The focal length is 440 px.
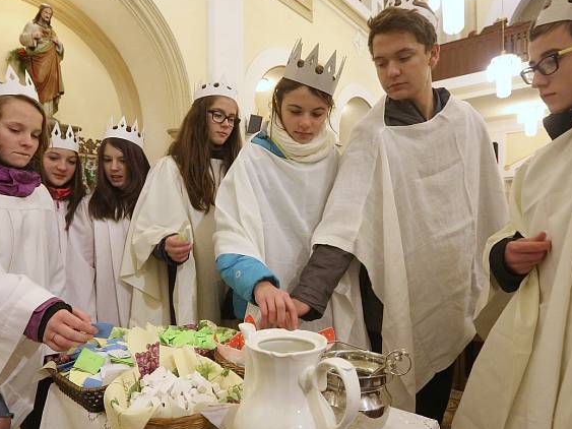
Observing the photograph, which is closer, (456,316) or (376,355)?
(376,355)

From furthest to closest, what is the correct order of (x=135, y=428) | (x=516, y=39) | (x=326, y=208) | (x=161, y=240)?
(x=516, y=39) > (x=161, y=240) > (x=326, y=208) > (x=135, y=428)

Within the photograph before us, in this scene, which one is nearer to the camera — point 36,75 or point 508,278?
point 508,278

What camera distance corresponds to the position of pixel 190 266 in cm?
222

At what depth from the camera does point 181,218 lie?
88.5 inches

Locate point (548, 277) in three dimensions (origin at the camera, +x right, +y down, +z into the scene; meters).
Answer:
(0.75, 0.18, 1.27)

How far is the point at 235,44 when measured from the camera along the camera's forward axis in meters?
5.78

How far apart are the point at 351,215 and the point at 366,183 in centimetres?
14

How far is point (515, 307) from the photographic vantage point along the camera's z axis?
52.8 inches

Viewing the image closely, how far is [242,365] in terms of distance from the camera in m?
1.22

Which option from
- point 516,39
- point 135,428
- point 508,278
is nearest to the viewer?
point 135,428

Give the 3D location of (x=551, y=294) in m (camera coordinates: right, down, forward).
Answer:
(0.72, 0.22, 1.22)

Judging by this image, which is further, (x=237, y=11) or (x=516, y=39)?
(x=516, y=39)

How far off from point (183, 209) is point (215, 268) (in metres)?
0.35

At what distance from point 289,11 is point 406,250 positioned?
6262 millimetres

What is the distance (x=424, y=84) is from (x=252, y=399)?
1.35 meters

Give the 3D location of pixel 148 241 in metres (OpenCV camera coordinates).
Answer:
(-0.68, 0.13, 2.22)

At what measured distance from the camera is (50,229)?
6.34 ft

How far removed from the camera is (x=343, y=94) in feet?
28.0

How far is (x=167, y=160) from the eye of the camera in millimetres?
2387

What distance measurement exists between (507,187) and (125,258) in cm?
1110

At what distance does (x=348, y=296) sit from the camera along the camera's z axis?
159cm

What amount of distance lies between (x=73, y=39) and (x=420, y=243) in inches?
205
